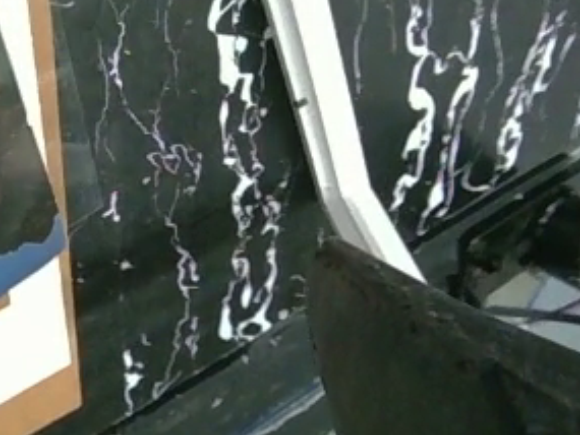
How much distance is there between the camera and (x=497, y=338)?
10.6 centimetres

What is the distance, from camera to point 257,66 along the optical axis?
16.17 inches

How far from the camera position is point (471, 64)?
553 millimetres

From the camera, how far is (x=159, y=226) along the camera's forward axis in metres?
0.41

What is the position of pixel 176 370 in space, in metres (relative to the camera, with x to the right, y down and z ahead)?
(-0.061, 0.081, 0.472)

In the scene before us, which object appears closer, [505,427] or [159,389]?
[505,427]

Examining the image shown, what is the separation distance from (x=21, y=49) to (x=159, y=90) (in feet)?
0.26

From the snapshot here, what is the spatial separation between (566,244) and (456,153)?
0.497 ft

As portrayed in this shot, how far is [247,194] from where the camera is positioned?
0.45 meters

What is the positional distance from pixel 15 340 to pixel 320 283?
0.25 m

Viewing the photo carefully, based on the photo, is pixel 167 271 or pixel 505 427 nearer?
pixel 505 427

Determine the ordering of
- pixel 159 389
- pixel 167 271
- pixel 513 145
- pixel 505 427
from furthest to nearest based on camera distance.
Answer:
1. pixel 513 145
2. pixel 159 389
3. pixel 167 271
4. pixel 505 427

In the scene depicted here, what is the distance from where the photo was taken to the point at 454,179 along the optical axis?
60.5 cm

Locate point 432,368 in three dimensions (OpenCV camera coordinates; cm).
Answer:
(1.5, 1.7, 10.9)

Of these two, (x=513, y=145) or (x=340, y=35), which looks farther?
(x=513, y=145)

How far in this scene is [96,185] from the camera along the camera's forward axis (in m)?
0.36

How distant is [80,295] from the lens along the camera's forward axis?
390 mm

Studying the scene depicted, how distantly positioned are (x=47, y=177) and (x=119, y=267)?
75 mm

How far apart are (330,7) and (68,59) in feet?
0.50

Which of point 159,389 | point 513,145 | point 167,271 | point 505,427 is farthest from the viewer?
point 513,145

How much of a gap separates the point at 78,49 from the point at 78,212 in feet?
0.24

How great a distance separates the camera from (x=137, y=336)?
0.43m

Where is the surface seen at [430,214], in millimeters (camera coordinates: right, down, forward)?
(84, -3, 602)
